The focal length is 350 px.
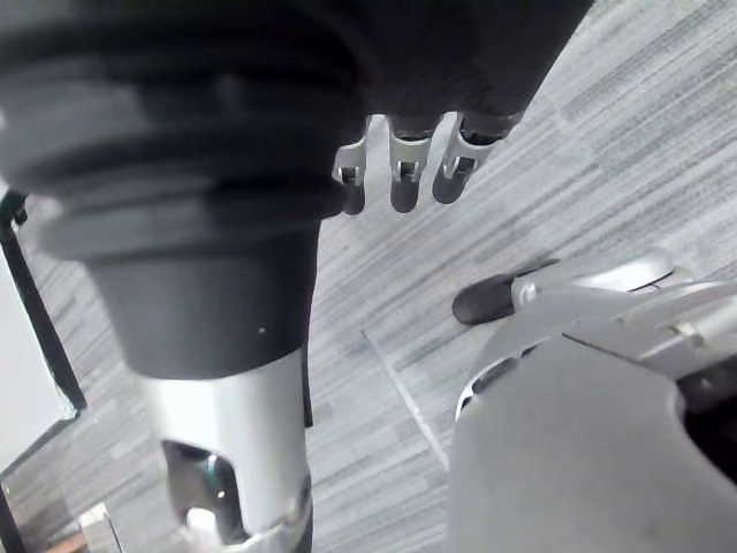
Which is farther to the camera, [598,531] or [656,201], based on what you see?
[656,201]

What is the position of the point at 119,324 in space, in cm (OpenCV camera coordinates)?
(-4.2, 0.6, 6.1)

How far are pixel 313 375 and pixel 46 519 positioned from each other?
3.869 ft

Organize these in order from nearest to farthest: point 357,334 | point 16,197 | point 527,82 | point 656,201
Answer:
point 527,82
point 656,201
point 357,334
point 16,197

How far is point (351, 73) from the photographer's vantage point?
61 mm

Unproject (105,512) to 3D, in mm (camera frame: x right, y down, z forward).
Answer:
(-718, 623, 978)

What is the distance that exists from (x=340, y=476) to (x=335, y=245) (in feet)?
1.456

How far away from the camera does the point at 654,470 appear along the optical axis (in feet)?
0.301

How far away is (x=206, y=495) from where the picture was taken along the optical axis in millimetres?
60

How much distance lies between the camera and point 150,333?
0.058 m

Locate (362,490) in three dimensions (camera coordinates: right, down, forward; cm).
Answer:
(0.6, 37.4, 65.8)

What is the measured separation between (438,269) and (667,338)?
0.460 metres

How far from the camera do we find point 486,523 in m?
0.094

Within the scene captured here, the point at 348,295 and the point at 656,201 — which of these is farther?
the point at 348,295

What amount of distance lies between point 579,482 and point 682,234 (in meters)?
0.524

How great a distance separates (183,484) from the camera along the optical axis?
62 millimetres

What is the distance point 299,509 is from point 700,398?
0.119m

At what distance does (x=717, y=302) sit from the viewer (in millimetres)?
129

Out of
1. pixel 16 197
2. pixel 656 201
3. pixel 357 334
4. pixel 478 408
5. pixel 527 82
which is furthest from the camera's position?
pixel 16 197

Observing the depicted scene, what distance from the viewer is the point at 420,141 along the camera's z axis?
143mm

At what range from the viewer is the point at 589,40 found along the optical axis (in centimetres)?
49.1

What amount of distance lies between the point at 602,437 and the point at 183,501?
120 millimetres

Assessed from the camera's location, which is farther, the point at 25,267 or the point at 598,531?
the point at 25,267
